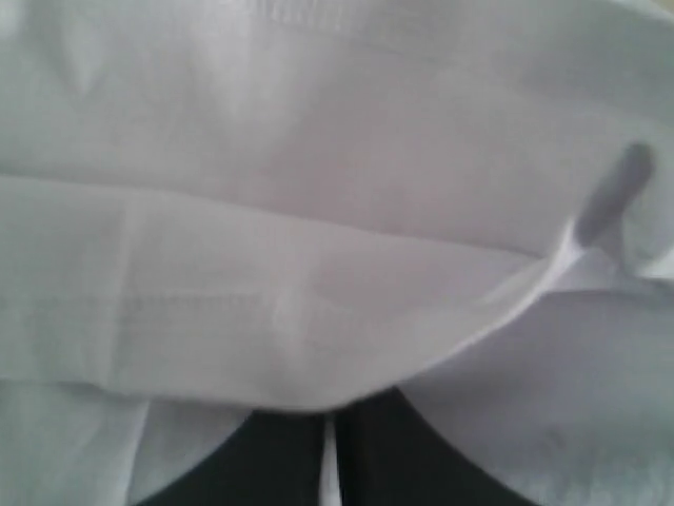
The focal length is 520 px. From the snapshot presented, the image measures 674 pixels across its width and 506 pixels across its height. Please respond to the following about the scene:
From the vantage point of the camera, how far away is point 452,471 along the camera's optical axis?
0.217ft

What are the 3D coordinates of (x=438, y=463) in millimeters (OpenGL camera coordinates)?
(14, -30, -68)

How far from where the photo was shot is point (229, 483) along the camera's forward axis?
6.2cm

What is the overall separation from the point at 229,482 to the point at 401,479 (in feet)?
0.07

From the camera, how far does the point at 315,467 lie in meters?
0.07

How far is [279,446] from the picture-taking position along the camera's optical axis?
7.2cm

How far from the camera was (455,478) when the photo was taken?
0.07 m

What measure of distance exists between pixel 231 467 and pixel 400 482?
2.1 centimetres

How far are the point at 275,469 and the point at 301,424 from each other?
13mm

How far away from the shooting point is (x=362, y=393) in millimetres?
89

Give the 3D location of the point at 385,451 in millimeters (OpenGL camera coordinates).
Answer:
(7, -30, -71)

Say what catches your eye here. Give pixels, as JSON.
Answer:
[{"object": "cloth", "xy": [315, 210]}]

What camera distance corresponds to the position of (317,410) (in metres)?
0.09

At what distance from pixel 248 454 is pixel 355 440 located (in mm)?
16

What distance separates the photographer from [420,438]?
75 millimetres
